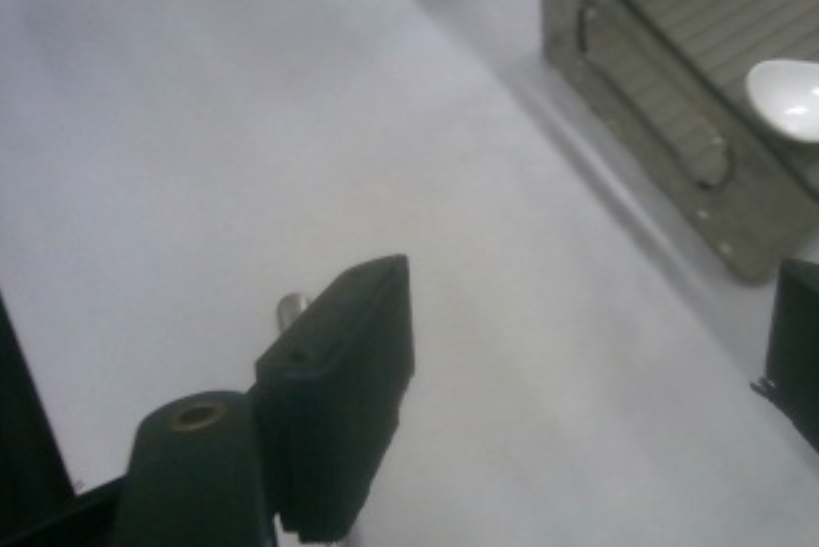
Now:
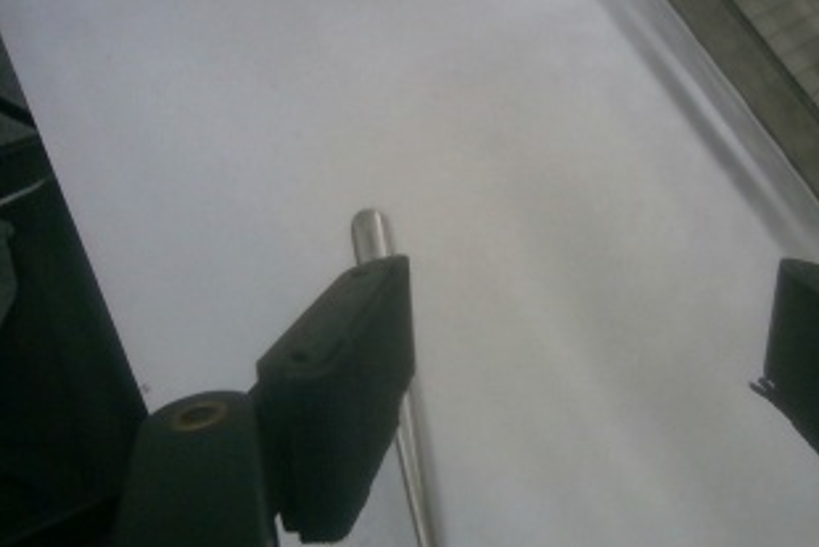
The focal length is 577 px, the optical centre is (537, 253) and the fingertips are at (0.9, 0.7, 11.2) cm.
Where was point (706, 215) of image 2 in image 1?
[609, 272]
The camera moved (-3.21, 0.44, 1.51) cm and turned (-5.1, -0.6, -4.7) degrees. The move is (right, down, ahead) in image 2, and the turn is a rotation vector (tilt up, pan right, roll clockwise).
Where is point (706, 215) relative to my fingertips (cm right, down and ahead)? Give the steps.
In image 1: (609, 272)
Lens distortion: small
Without the rotation = (609, 272) rotated by (5.1, 0.6, 4.7) degrees = (615, 227)
Shift in x = 615 - 706 = -91 px
Pixels from centre = 615 - 537 = 78 px
Depth = (focal length * move right - pixels from centre * move ahead) / shift = (577 * (-3.21) - 78 * 1.51) / (-91) = (-1852.17 - 117.78) / (-91) = -1969.95 / (-91) = 21.6 cm
Right of the camera = (x - centre x) * depth / focal length = (706 - 537) * 21.6 / 577 = 6.3 cm
Down from the camera = (y - centre y) * depth / focal length = (215 - 253) * 21.6 / 577 = -1.4 cm
From the fingertips = (right, down, depth) - fingertips = (6.3, -1.4, 21.6) - (0.9, 0.7, 11.2) = (5.4, -2.1, 10.4) cm
Would closing now pinch that exact spot? no
